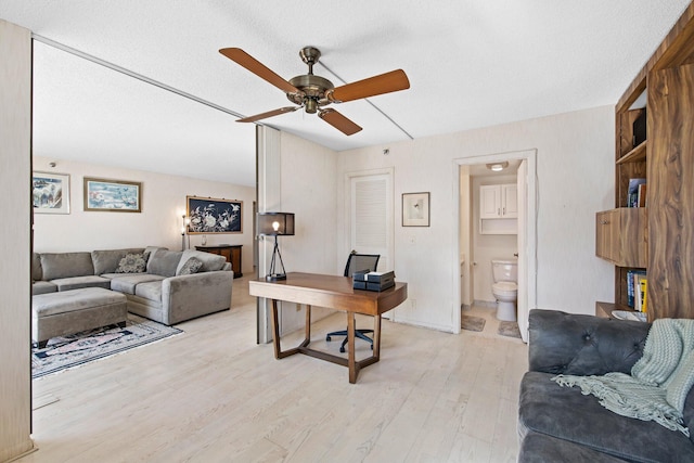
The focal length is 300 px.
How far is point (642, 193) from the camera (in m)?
2.172
